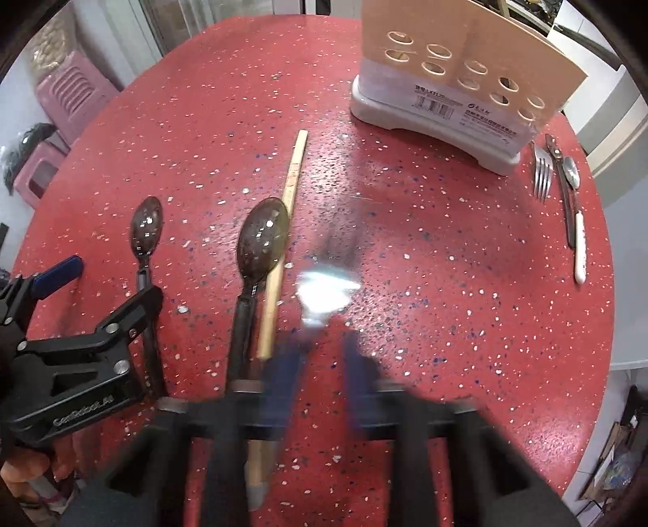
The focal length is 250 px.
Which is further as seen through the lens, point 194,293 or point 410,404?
point 194,293

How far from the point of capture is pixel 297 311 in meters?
0.142

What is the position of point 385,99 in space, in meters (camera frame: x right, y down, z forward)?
(0.049, -0.129, 0.142)

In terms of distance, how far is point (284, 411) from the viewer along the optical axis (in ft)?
0.246

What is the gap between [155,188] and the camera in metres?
0.168

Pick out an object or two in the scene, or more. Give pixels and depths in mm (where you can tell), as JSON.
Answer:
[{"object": "steel fork", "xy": [324, 292], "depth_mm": 144}, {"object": "white-handled spoon", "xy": [579, 239]}, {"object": "beige utensil holder", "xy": [446, 81], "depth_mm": 103}, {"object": "wooden chopstick", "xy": [292, 183], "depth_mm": 162}, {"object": "dark knife", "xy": [561, 174]}]

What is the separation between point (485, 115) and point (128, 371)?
24.9 centimetres

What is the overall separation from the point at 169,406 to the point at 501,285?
206mm

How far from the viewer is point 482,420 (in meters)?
0.057

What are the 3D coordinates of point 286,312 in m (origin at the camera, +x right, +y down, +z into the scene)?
(-0.018, 0.020, 0.142)

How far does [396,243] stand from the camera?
15.2 cm

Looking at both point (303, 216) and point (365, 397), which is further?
point (303, 216)

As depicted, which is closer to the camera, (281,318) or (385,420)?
(385,420)

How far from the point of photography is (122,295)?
14.5 centimetres

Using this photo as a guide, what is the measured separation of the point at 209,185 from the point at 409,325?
0.169 meters

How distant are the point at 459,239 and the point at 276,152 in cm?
14.8

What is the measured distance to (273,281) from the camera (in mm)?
144

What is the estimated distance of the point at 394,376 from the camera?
131 mm
